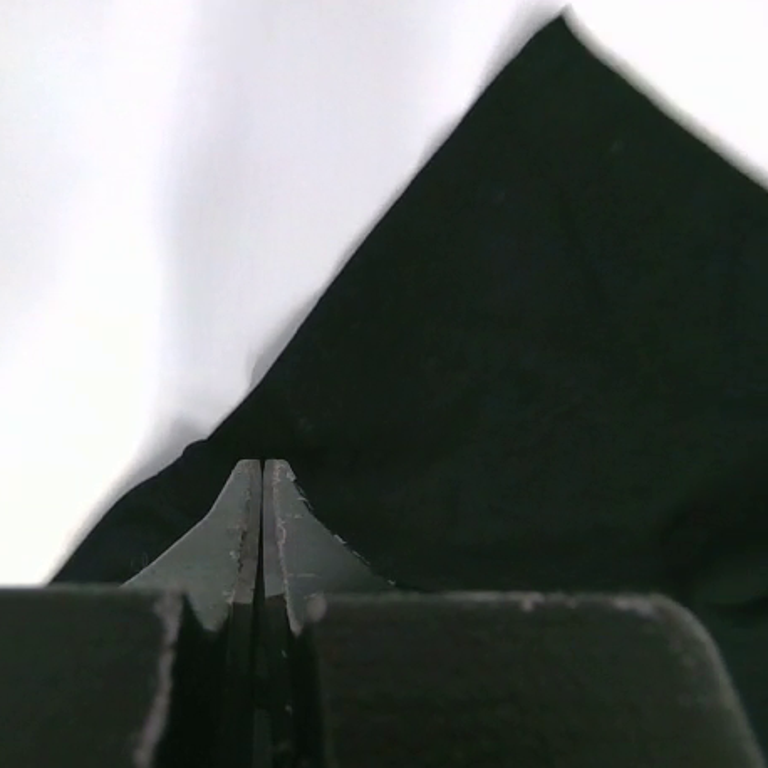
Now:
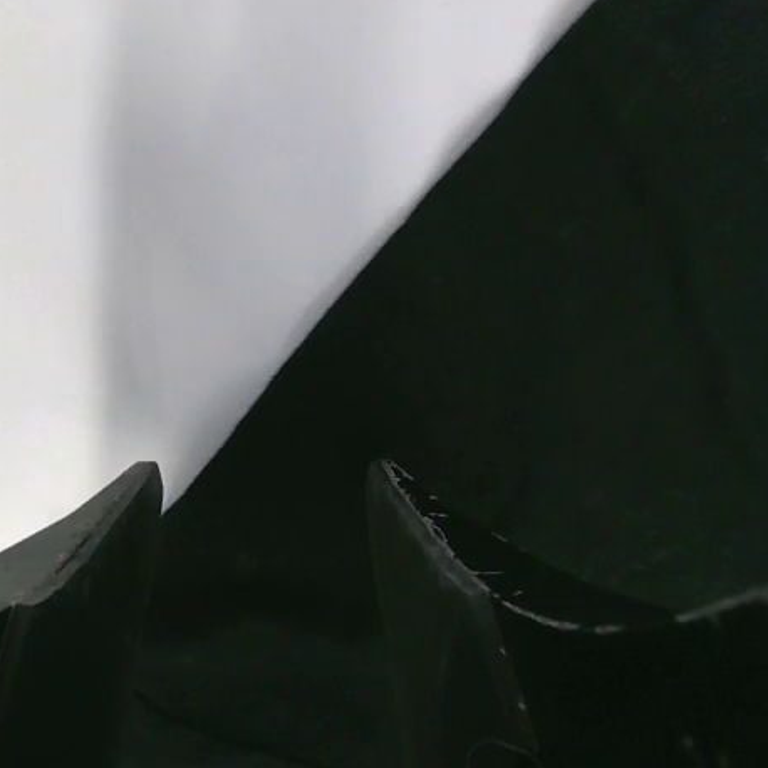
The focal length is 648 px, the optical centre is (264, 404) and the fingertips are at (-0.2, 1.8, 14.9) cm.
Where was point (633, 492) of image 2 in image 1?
[550, 360]
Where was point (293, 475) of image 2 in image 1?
[334, 360]
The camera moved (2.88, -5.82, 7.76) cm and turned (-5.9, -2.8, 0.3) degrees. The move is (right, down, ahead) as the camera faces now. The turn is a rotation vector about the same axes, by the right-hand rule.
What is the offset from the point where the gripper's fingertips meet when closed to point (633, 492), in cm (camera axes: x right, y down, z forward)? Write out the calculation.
In image 1: (550, 360)
Lens distortion: small
With the camera's turn undone = (550, 360) rotated by (5.9, 2.8, -0.3) degrees = (592, 289)
Disparity in y = 289 - 492 = -203 px
Pixels from centre = 289 - 404 = -115 px
Depth = (focal length × move down - pixels from centre × move ahead) / disparity = (648 × (-5.82) - (-115) × 7.76) / (-203) = (-3771.36 - (-892.4)) / (-203) = -2878.96 / (-203) = 14.2 cm
Right of the camera = (x - centre x) × depth / focal length = (633 - 264) × 14.2 / 648 = 8.1 cm
Down from the camera = (y - centre y) × depth / focal length = (492 - 404) × 14.2 / 648 = 1.9 cm
From the fingertips = (right, down, depth) - fingertips = (8.1, 1.9, 14.2) - (-0.2, 1.8, 14.9) = (8.3, 0.1, -0.7) cm
Between the fingers? no
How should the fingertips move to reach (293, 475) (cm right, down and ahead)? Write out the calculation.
In image 1: (334, 360)
Lens distortion: small
With the camera's turn undone = (334, 360) rotated by (5.9, 2.8, -0.3) degrees = (367, 291)
Disparity in y = 291 - 475 = -184 px
Pixels from centre = 291 - 404 = -113 px
Depth = (focal length × move down - pixels from centre × move ahead) / disparity = (648 × (-5.82) - (-113) × 7.76) / (-184) = (-3771.36 - (-876.88)) / (-184) = -2894.48 / (-184) = 15.7 cm
Right of the camera = (x - centre x) × depth / focal length = (293 - 264) × 15.7 / 648 = 0.7 cm
Down from the camera = (y - centre y) × depth / focal length = (475 - 404) × 15.7 / 648 = 1.7 cm
From the fingertips = (right, down, depth) - fingertips = (0.7, 1.7, 15.7) - (-0.2, 1.8, 14.9) = (0.9, -0.1, 0.8) cm
Between the fingers? maybe
